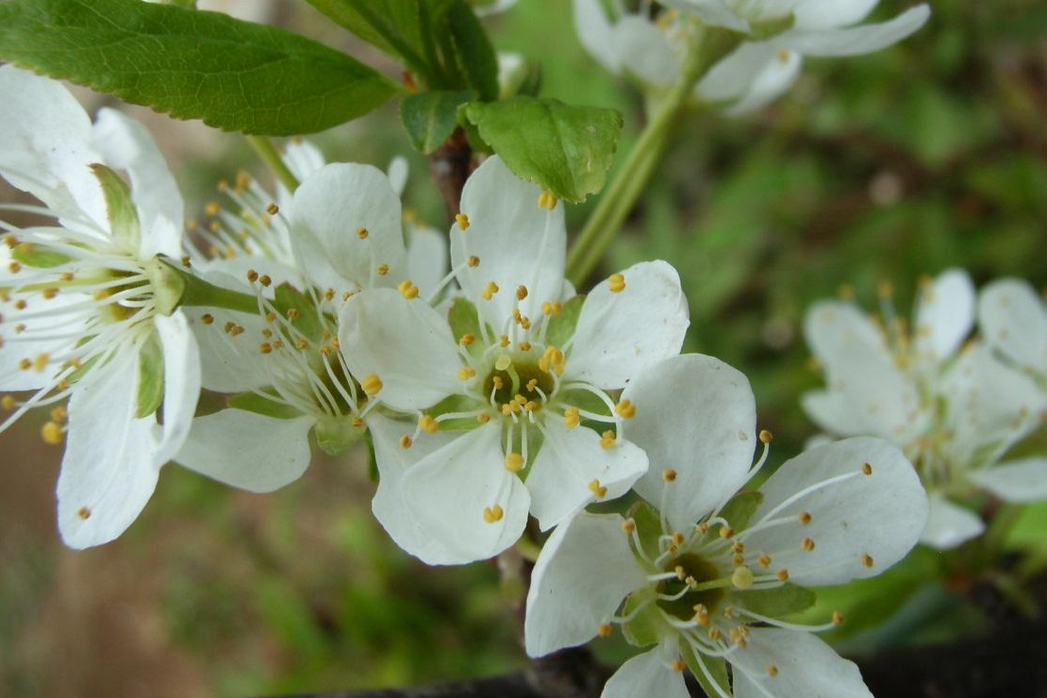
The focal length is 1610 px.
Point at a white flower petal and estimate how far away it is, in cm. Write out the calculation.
Position in the image: (106, 457)
Endpoints: (91, 544), (123, 349)
Apparent span = sqrt((123 - 91)^2 + (544 - 349)^2) = 198 px
Physical span: about 1.1 cm
Distance = focal length * physical span / apparent span = 1610 * 1.1 / 198 = 8.9 cm
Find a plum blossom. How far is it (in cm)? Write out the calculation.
Position in the image: (509, 374)
Endpoints: (462, 559), (553, 197)
Apparent span = sqrt((553 - 462)^2 + (559 - 197)^2) = 373 px
Physical span: about 2.1 cm
Distance = focal length * physical span / apparent span = 1610 * 2.1 / 373 = 9.1 cm
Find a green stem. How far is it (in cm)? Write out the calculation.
Position in the image: (634, 172)
Endpoints: (571, 280), (701, 36)
Apparent span = sqrt((701 - 571)^2 + (280 - 36)^2) = 276 px
Physical span: about 1.8 cm
Distance = focal length * physical span / apparent span = 1610 * 1.8 / 276 = 10.5 cm
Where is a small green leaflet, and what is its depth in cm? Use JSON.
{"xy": [180, 61], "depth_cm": 8.6}
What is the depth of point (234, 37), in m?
0.09
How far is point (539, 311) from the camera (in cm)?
9.4
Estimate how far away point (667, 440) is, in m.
0.09
